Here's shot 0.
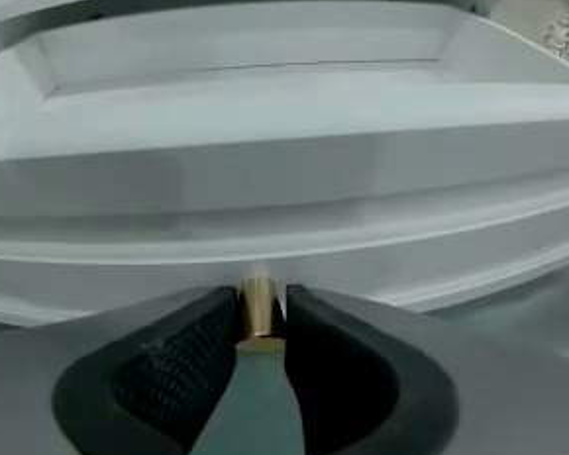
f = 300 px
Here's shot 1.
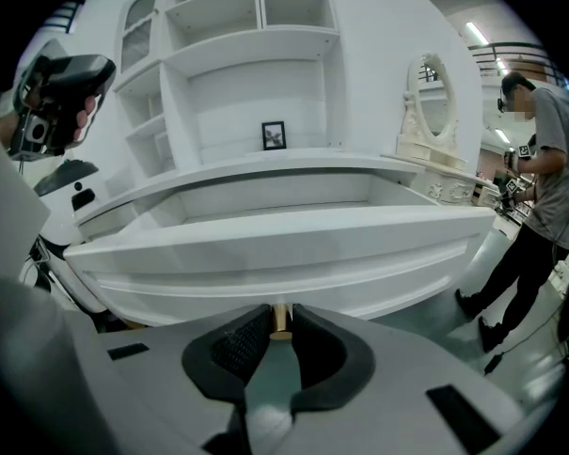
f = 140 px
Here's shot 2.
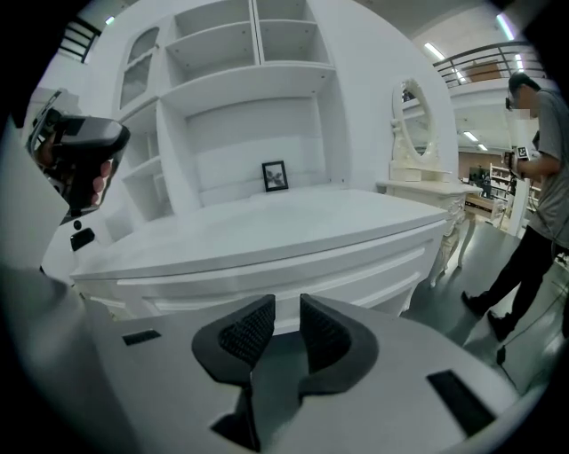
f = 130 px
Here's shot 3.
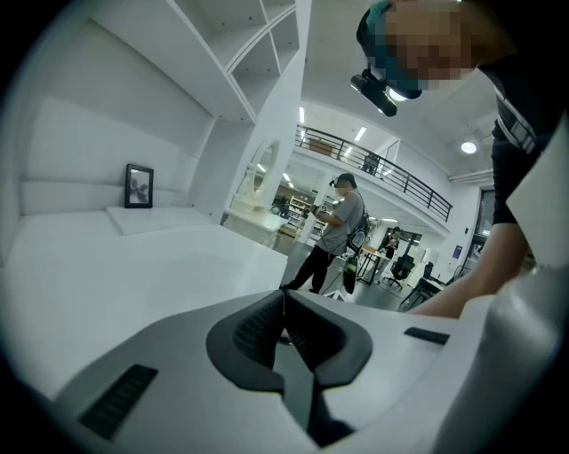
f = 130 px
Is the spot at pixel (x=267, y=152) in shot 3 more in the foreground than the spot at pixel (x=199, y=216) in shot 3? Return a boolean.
False
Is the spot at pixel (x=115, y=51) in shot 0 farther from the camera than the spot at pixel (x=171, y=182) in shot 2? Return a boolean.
False
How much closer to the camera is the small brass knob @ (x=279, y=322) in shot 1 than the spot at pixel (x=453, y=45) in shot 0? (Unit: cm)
22.0cm
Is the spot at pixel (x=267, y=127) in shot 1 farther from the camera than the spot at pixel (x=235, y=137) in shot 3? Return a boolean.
True
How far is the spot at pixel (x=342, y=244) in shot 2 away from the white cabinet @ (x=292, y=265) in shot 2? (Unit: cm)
6.2cm
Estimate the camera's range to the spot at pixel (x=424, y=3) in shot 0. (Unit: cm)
30.7cm
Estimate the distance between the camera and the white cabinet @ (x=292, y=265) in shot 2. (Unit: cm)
14.0cm
